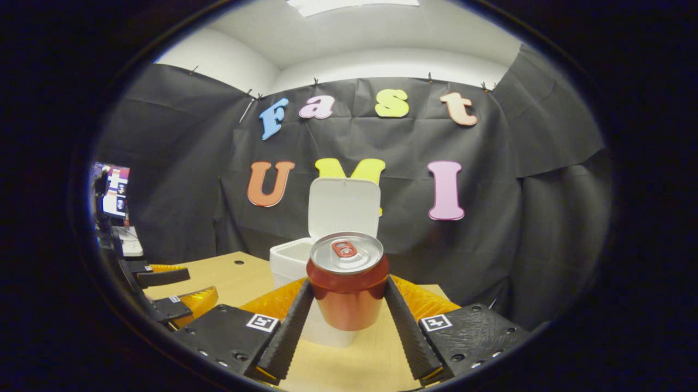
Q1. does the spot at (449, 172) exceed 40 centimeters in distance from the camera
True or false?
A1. true

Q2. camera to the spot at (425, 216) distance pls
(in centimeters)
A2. 69.4 centimeters

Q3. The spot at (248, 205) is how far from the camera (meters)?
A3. 0.905 meters

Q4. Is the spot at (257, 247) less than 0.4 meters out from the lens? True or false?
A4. false

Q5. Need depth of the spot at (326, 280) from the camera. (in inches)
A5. 4.1 inches

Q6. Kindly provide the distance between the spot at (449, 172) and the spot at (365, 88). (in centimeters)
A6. 77.1 centimeters

